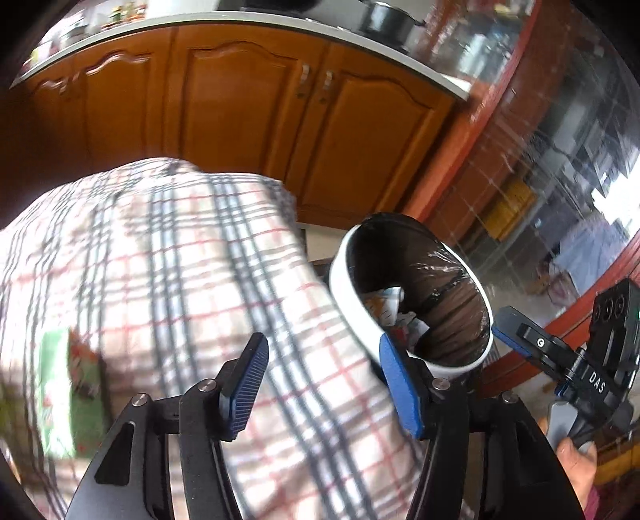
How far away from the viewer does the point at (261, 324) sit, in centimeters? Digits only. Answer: 18.3
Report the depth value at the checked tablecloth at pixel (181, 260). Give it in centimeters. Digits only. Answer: 19.5
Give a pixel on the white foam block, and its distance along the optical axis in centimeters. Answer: not found
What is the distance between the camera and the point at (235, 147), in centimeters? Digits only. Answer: 68.1
